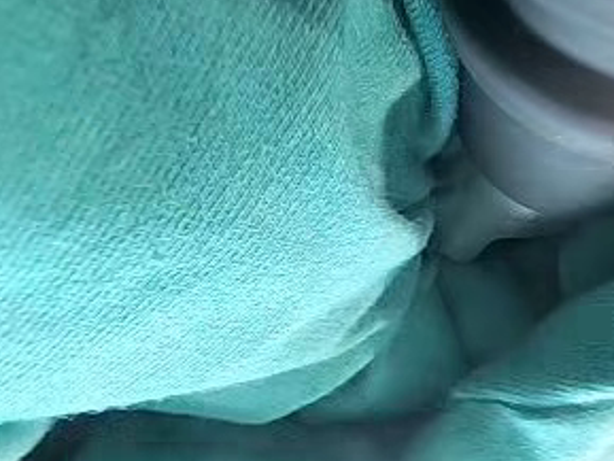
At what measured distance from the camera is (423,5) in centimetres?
6.3

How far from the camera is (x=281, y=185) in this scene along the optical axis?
0.210ft

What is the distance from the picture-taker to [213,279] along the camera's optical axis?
6.6 cm

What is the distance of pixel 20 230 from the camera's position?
0.07 metres

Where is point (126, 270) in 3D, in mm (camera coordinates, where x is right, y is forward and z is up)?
(-18, 68, -4)

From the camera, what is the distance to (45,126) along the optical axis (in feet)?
0.23

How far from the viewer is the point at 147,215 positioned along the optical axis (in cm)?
6.8

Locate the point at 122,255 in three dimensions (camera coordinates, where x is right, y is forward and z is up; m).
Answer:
(-0.018, 0.068, -0.002)

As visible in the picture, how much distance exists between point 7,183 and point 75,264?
0.41 inches

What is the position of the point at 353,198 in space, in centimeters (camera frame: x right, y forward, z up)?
(0.5, 6.4, 0.3)

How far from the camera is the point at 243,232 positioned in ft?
0.21

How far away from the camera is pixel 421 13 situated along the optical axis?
0.208 ft

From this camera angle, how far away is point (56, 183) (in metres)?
0.07
